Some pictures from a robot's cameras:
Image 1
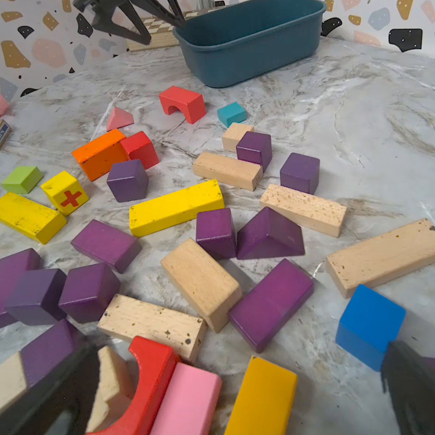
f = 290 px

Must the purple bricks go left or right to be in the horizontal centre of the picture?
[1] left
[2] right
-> 2
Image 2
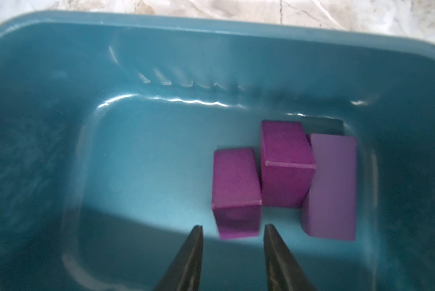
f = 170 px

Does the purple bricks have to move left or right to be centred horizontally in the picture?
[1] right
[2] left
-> 2
